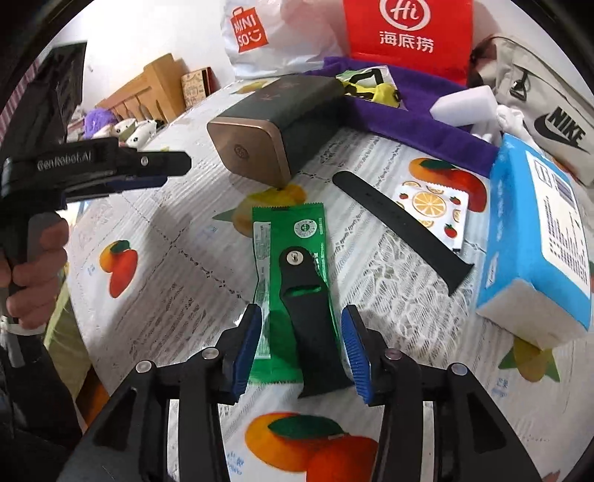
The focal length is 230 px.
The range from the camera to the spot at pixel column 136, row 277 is 16.9 cm.
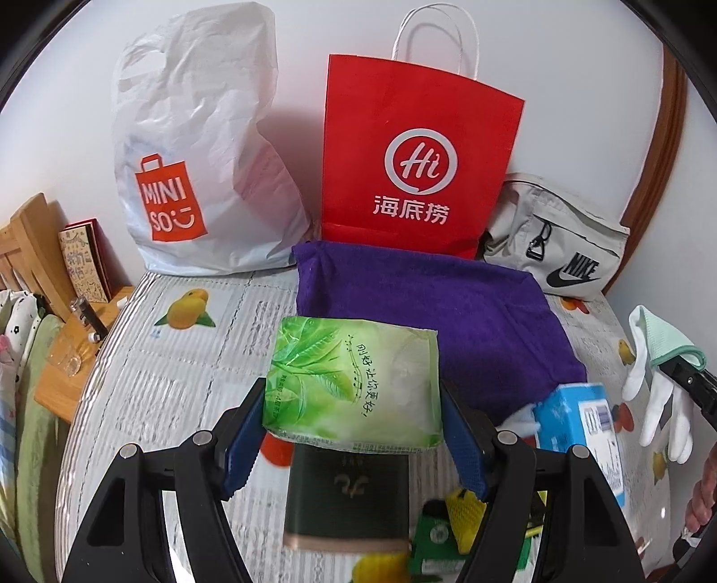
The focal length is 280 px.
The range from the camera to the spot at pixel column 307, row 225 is 36.3 cm.
